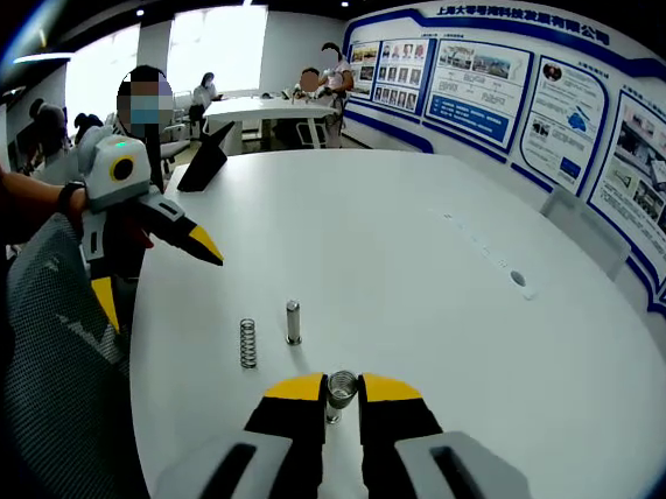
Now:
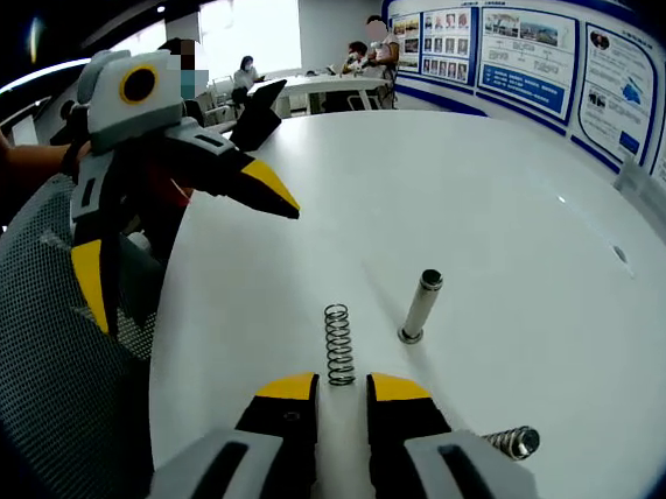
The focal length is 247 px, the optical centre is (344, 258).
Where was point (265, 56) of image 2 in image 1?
[226, 72]
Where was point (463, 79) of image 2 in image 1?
[411, 109]
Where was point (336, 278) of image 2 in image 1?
[254, 299]
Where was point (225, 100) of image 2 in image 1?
[182, 116]
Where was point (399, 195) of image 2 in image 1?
[308, 237]
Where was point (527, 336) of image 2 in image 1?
[388, 342]
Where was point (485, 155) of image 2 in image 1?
[397, 196]
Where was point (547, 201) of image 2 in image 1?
[445, 235]
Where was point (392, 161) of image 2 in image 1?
[310, 206]
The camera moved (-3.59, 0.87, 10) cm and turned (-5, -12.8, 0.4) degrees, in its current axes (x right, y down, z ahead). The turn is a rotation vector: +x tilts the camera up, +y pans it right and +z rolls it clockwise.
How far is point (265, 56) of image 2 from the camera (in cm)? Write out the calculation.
Match in image 1: (226, 72)
Lens distortion: too large to triangulate
Estimated depth ≈ 276.8 cm
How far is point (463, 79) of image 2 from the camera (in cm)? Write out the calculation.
Match in image 1: (411, 109)
Lens distortion: too large to triangulate
Estimated depth ≈ 201.5 cm
